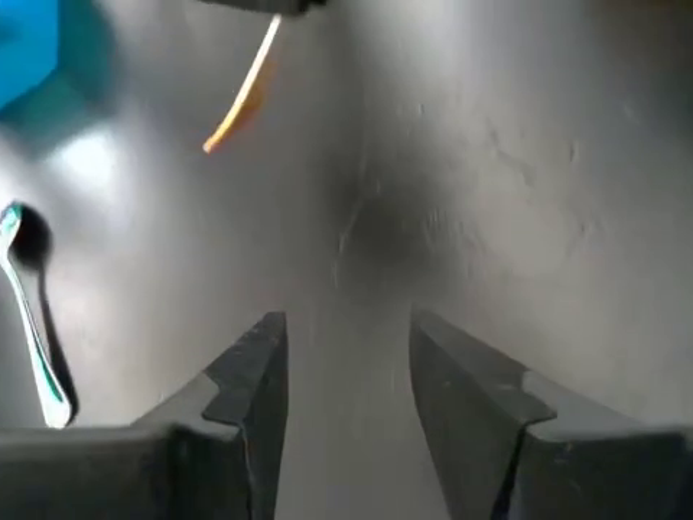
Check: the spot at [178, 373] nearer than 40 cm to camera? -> Yep
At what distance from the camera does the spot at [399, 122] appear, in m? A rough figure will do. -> The camera is 0.27 m from the spot at [399, 122].
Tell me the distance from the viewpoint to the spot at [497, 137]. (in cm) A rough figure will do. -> About 25 cm.
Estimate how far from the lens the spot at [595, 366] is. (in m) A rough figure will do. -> I'd estimate 0.20 m.
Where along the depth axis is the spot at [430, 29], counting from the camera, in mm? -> The camera is 282 mm from the spot at [430, 29].
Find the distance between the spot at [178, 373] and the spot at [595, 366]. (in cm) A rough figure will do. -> Around 21 cm.
